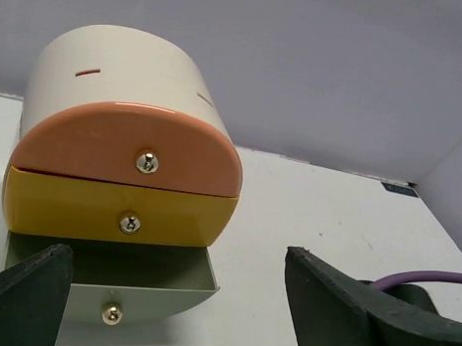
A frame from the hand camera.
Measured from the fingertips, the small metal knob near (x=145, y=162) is 7.8 in away.
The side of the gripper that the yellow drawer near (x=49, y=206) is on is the left.
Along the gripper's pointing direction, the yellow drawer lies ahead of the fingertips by 5.8 in.
